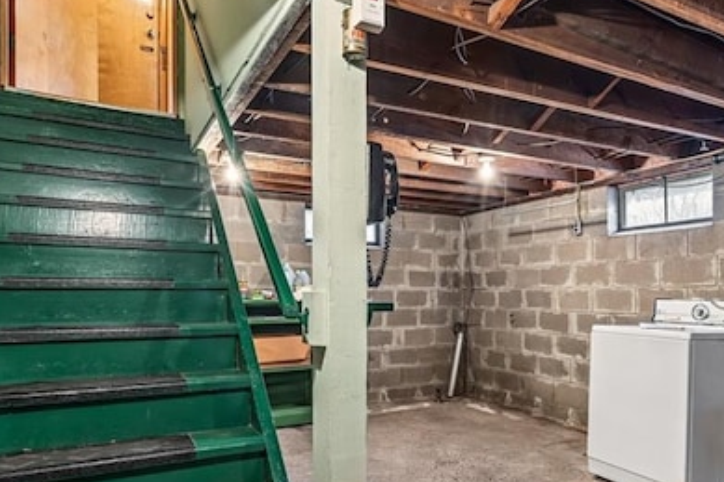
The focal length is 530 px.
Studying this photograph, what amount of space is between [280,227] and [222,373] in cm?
324

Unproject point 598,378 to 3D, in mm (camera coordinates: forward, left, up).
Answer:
(3114, -1495, -869)

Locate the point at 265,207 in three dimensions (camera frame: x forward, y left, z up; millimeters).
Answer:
(5014, 864, 291)

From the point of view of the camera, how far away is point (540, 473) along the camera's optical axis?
125 inches

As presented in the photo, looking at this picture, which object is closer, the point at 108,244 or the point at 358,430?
the point at 358,430

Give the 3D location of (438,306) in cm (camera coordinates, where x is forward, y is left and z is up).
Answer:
(566, -86, -72)

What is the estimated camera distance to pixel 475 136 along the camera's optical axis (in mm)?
3454

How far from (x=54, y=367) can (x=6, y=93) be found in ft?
6.64

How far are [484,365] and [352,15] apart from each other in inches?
180

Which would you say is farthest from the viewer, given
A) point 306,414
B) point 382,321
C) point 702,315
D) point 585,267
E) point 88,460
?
point 382,321

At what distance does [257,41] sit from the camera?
2.21 meters

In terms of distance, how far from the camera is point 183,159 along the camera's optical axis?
9.89 feet

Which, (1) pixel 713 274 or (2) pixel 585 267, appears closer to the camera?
(1) pixel 713 274

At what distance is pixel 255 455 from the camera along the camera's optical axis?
5.39 ft

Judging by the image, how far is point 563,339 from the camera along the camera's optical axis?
4.48 meters

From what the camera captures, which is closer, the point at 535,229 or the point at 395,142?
the point at 395,142

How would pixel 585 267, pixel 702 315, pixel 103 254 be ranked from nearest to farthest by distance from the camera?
pixel 103 254, pixel 702 315, pixel 585 267

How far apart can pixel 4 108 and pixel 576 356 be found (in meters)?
4.24

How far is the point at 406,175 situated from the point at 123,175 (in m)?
2.18

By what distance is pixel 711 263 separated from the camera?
330 centimetres

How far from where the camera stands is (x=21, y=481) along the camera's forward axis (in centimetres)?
138

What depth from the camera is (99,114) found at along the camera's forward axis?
10.8 feet

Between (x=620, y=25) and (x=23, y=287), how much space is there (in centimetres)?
245
